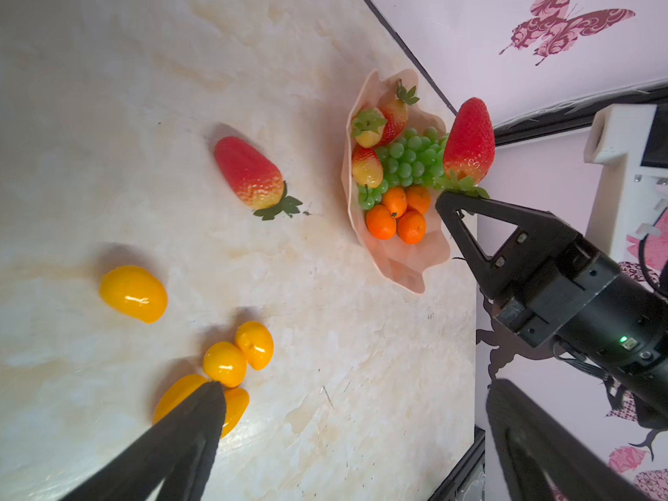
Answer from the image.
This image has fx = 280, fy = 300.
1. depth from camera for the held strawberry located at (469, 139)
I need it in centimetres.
The depth is 18.8 centimeters.
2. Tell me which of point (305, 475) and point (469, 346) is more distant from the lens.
Point (469, 346) is further.
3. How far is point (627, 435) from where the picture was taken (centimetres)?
Roughly 54.1 centimeters from the viewpoint.
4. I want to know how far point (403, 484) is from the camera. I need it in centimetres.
That's 43.4 centimeters.
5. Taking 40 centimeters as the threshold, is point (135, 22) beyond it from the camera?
No.
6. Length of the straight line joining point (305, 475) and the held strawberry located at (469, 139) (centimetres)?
approx 33.0 centimeters
